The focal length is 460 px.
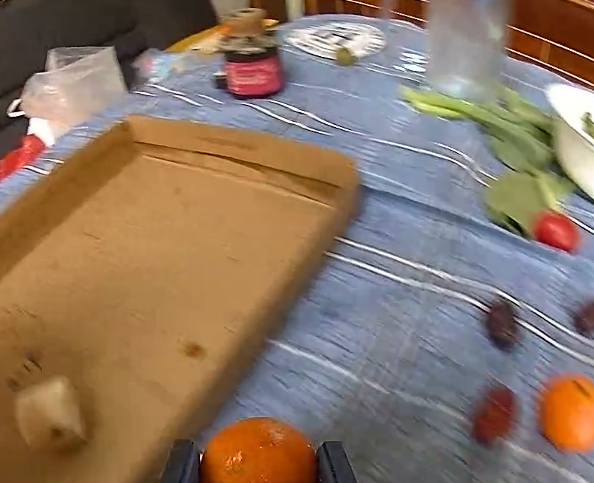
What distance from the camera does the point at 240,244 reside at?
27.7cm

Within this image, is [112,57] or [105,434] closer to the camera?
[105,434]

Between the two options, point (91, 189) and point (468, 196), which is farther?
point (91, 189)

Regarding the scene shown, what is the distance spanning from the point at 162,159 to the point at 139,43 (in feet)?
3.08

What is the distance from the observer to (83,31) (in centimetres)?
99.5

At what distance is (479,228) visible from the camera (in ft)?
0.89

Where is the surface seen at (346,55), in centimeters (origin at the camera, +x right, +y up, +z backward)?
(5.9, 21.3, -48.5)

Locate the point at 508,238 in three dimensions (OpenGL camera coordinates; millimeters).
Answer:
(132, 7, -263)

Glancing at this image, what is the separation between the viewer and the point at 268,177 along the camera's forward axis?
314mm

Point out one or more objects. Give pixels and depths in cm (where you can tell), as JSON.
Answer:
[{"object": "glass jug", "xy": [471, 29]}, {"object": "red tomato", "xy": [555, 230], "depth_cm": 25.3}, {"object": "dark jar", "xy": [253, 73], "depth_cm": 41.6}]

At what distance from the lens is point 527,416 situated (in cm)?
18.7

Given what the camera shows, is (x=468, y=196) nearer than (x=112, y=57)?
Yes

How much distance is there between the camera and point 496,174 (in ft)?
1.07

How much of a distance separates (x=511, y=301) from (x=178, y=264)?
197 millimetres

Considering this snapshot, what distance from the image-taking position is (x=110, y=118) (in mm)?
412

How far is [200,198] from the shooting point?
0.31 metres

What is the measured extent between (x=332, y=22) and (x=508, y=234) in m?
0.46

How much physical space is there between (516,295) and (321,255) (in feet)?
0.39
